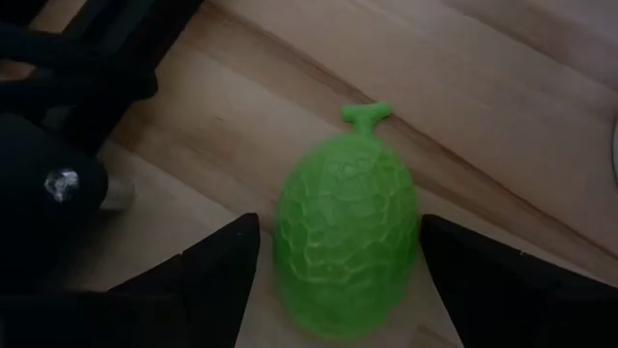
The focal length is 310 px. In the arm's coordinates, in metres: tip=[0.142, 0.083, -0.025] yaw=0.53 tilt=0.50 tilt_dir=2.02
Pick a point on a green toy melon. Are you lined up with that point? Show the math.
Green toy melon: at (346, 233)
Spot straight below the gripper: (339, 231)
Gap right in the picture ≈ -0.001 m
Gap up in the picture ≈ 0.000 m
Picture right, in the arm's axes = (cos(yaw), sin(yaw)) = (cos(0.53), sin(0.53)) = (0.863, 0.506)
Picture up, in the arm's axes = (-sin(yaw), cos(yaw)) = (-0.506, 0.863)
Move = gap right * picture right + gap up * picture up = -0.001 * (0.863, 0.506) + 0.000 * (-0.506, 0.863) = (-0.001, -0.001) m
Goal = tip + move = (0.142, 0.083) + (-0.001, -0.001) = (0.141, 0.082) m
Length of the move = sqrt((-0.001)^2 + (-0.001)^2) = 0.001 m
Lined up (within 0.02 m)? 0.001 < 0.02, so yes
